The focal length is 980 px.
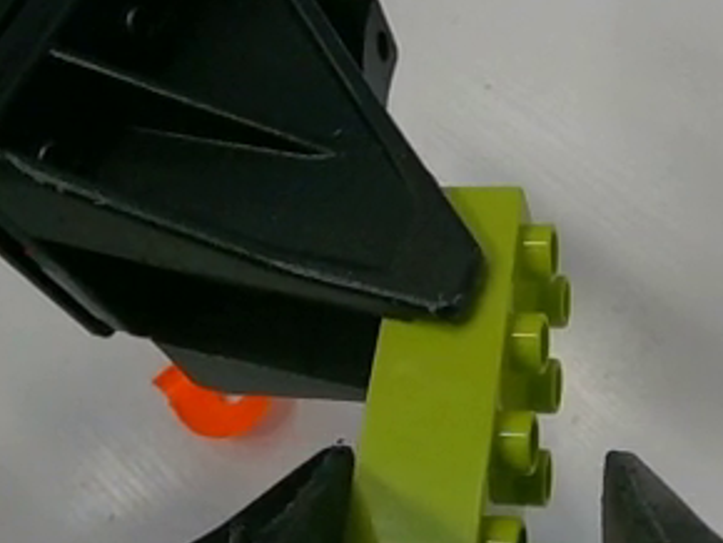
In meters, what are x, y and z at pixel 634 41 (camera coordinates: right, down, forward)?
(0.130, -0.110, 0.463)

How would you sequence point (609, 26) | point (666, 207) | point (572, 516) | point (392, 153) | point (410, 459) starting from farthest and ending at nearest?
1. point (609, 26)
2. point (666, 207)
3. point (572, 516)
4. point (392, 153)
5. point (410, 459)

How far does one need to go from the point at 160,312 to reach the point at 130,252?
0.125 ft

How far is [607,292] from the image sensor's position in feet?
1.410

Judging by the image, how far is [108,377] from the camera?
19.00 inches

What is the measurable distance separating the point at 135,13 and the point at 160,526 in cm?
32.0

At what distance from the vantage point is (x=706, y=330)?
0.413 metres

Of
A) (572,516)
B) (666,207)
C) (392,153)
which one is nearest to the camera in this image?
(392,153)

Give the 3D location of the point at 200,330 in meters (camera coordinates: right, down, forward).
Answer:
(-0.031, 0.012, 0.199)

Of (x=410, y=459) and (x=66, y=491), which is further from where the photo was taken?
(x=66, y=491)

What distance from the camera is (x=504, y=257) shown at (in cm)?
14.8

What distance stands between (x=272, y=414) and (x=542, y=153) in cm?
17.4

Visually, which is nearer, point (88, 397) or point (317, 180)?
point (317, 180)

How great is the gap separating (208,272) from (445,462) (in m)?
0.052

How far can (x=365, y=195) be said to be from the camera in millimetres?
154

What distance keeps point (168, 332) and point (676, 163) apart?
306mm

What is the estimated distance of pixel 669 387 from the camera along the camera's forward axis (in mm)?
410

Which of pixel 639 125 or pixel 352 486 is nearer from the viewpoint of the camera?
pixel 352 486

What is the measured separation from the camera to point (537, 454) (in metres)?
0.141

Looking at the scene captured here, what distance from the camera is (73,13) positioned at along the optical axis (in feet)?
0.568

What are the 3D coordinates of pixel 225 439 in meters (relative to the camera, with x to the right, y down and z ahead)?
(-0.061, 0.077, 0.458)

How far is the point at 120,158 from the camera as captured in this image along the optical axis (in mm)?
172

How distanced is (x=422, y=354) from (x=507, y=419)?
0.015 metres
